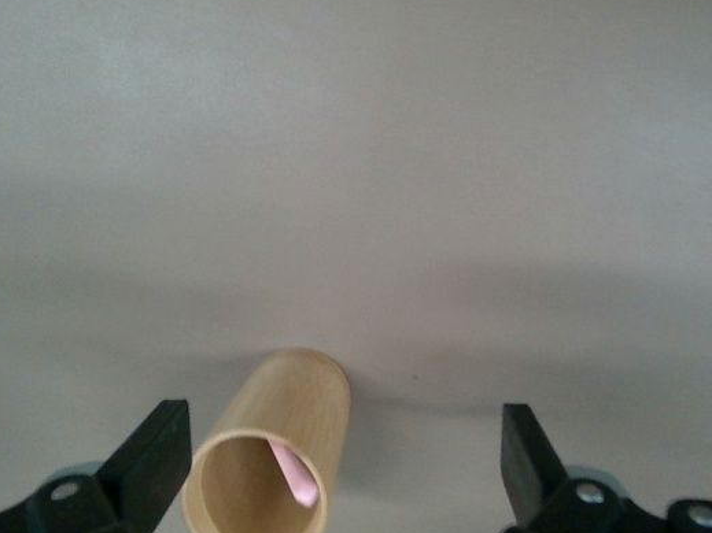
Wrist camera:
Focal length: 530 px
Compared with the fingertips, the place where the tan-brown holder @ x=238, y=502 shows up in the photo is lower.
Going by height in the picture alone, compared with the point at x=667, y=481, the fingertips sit higher.
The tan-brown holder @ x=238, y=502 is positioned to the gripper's left.
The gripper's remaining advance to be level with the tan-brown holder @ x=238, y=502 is 14 cm.
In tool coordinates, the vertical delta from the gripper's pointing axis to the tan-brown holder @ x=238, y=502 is 13 cm down.
